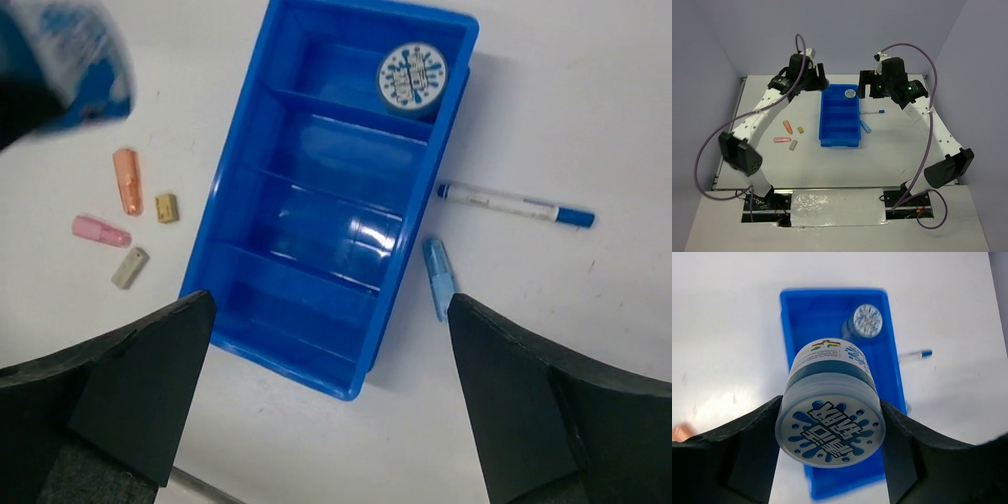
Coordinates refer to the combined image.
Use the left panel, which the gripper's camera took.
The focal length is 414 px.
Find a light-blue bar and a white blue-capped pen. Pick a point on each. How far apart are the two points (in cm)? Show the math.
Light-blue bar: pixel (439, 275), depth ≈ 41.2 cm
White blue-capped pen: pixel (515, 204), depth ≈ 40.3 cm
Gap across the image ≈ 10.2 cm
Depth gap = 41.2 - 40.3 = 0.9 cm
Total distance = √(gap across the image² + depth gap²) = √(10.2² + 0.9²) = 10.2 cm
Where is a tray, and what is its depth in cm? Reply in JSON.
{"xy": [315, 210], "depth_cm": 45.5}
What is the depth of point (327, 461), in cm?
44.7
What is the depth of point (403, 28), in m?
0.377
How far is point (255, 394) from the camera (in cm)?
47.1
